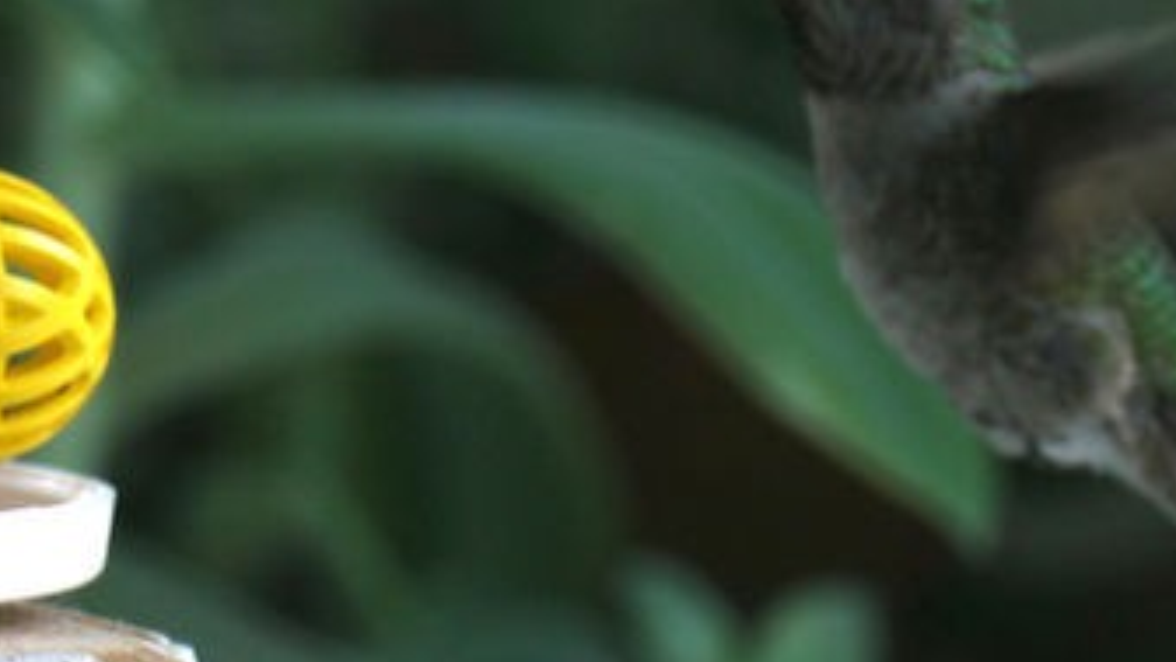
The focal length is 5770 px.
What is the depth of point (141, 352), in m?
0.68
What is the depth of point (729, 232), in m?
0.57
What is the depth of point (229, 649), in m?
0.62
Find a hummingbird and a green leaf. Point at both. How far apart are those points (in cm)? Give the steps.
Hummingbird: at (1027, 239), depth ≈ 40.3 cm
Green leaf: at (652, 225), depth ≈ 57.8 cm
Gap in the image plane ≈ 2.6 cm
Depth gap = 57.8 − 40.3 = 17.5 cm
Straight-line distance = √(gap in the image plane² + depth gap²) = √(2.6² + 17.5²) = 17.7 cm
